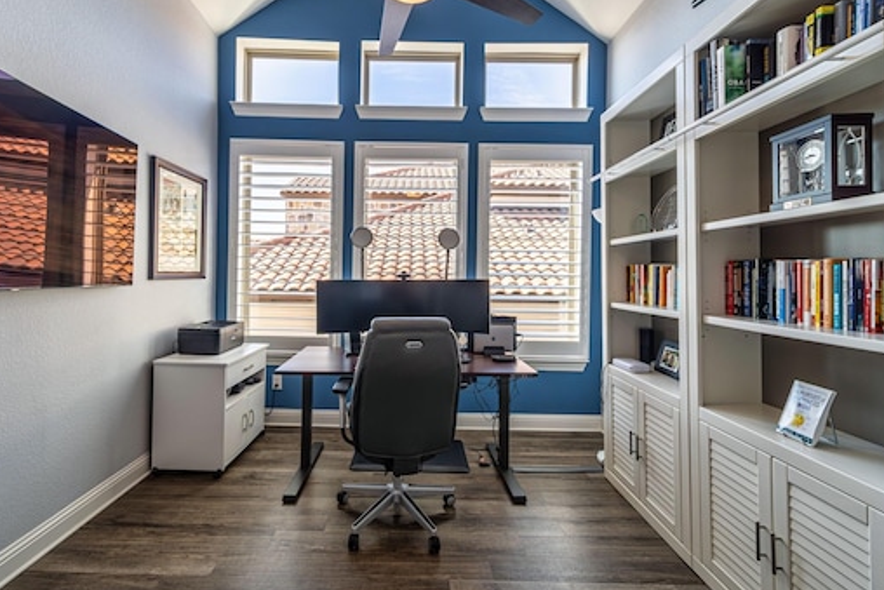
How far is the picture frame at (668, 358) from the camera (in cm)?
234.2
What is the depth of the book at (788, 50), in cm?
150.8
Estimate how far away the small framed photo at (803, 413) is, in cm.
143.8
